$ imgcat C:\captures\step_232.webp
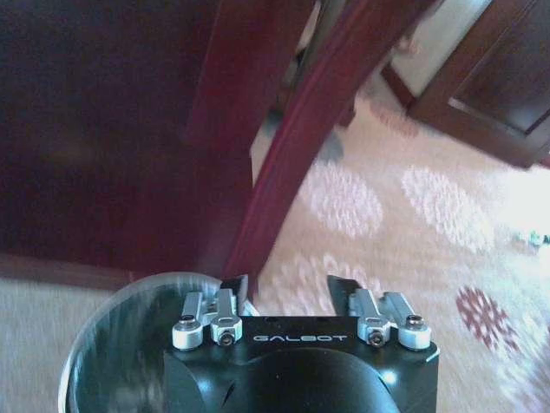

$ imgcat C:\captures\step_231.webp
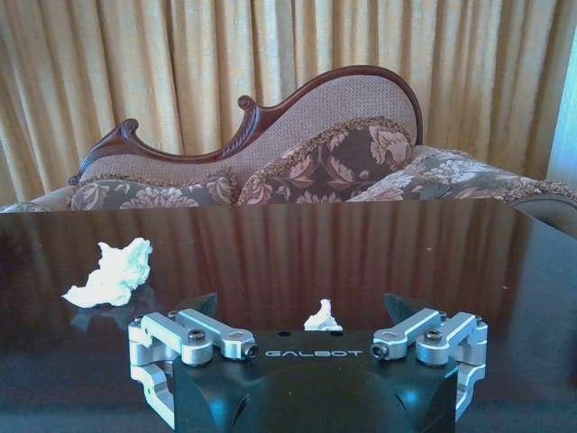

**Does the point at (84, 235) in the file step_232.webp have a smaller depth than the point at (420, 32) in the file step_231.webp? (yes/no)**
Yes.

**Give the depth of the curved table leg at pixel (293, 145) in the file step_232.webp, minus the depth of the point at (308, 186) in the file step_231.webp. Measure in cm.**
-92.3 cm.

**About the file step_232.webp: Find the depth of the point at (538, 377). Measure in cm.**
93.4 cm.

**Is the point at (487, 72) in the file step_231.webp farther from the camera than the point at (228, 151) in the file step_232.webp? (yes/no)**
Yes.

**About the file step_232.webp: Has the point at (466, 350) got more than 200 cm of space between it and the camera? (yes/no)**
No.

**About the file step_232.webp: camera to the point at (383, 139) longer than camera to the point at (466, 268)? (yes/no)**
Yes.

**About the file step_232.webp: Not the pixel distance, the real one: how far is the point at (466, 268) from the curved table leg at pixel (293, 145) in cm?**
95.0 cm.

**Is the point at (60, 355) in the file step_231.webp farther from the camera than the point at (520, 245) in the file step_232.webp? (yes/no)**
No.

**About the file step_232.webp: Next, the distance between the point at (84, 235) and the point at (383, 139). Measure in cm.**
133.4 cm.

